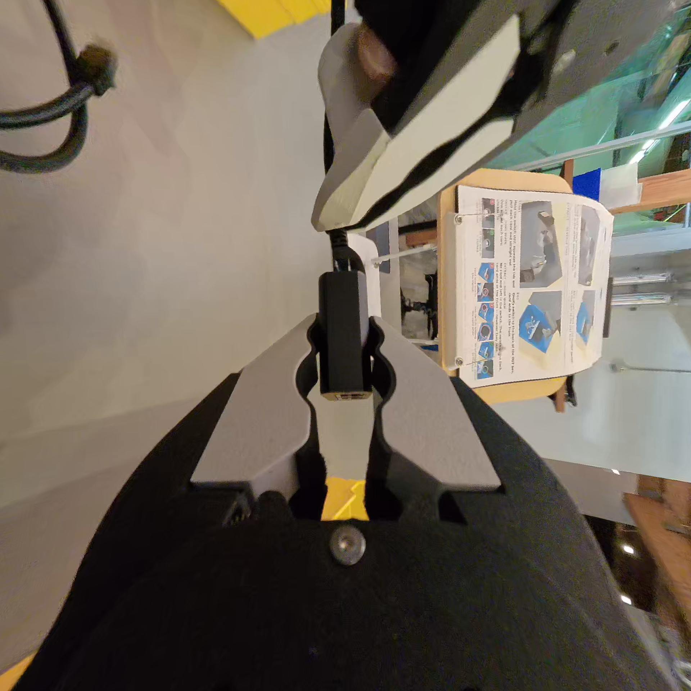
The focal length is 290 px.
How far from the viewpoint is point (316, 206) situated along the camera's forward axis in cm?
13.2

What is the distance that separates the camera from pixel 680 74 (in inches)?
126.86

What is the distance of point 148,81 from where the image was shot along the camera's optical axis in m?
0.219

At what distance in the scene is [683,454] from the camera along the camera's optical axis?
3.478 meters

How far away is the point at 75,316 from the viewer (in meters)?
0.185

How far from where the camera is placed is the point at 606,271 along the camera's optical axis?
57.5 cm

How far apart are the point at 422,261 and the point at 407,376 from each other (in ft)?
11.759

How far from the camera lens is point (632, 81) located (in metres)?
3.679

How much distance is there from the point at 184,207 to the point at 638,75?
6.019 meters

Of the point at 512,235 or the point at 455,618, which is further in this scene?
the point at 512,235

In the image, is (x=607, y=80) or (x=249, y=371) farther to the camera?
(x=607, y=80)

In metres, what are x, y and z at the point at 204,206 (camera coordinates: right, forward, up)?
(-0.127, 0.261, 0.125)

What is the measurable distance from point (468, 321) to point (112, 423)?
1.344ft

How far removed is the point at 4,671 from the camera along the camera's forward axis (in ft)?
0.522

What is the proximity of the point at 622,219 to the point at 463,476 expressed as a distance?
15.045 feet

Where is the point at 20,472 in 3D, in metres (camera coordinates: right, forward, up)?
(-0.184, 0.164, -0.072)

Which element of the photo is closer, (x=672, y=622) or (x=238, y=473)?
(x=238, y=473)

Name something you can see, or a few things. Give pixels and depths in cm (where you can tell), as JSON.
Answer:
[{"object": "printed sheet", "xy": [523, 284], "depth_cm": 44.1}, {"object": "bundled black cable", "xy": [63, 112]}]
